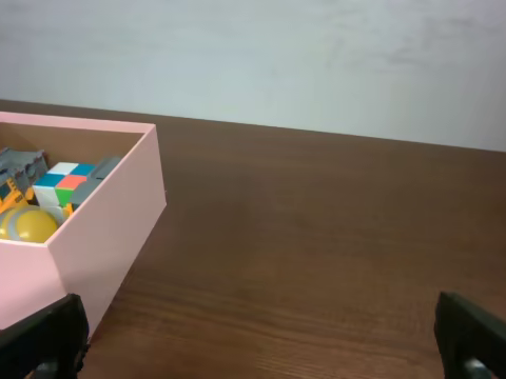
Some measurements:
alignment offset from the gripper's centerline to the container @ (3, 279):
Left by 168 mm, down by 79 mm
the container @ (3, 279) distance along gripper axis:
109 mm
